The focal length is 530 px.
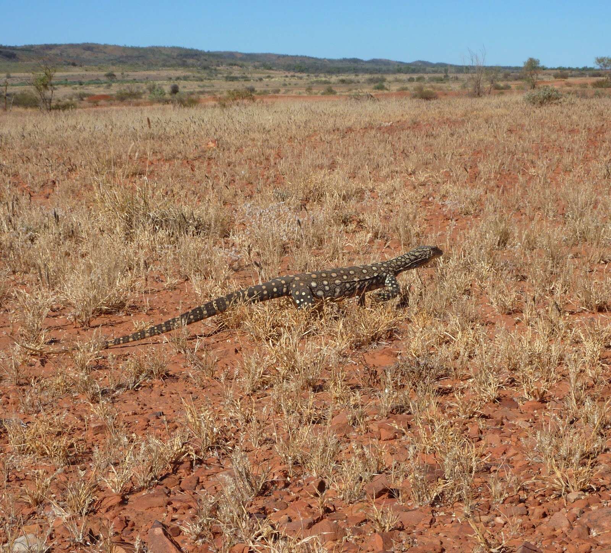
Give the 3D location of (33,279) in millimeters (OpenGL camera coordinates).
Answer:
(-3574, -43, -6902)

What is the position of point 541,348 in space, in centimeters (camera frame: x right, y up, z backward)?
(196, -60, -438)

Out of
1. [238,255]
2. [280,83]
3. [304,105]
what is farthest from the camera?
[280,83]

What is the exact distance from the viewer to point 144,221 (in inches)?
337

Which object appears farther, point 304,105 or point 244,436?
point 304,105

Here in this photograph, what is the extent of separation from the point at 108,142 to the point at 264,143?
4.43 m

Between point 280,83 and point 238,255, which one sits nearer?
point 238,255

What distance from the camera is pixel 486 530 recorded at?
2.66 meters

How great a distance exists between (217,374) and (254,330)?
79 centimetres

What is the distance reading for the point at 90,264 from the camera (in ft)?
23.0

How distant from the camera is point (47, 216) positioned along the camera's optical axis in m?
8.88

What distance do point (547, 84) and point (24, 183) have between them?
4868 cm

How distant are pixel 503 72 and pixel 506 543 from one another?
86.5m

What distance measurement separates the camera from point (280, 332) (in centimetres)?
549

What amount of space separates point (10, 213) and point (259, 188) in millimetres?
4735

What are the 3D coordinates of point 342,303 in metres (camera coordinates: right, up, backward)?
(0.44, -0.32, -6.16)

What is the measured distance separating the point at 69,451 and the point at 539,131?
15.0m

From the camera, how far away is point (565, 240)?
786 centimetres

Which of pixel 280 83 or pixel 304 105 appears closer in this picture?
pixel 304 105

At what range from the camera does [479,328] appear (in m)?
5.23

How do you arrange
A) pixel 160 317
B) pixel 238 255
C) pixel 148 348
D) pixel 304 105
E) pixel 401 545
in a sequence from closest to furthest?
pixel 401 545 → pixel 148 348 → pixel 160 317 → pixel 238 255 → pixel 304 105

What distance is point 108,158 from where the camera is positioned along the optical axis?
12.6m

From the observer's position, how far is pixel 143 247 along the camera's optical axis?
7992mm
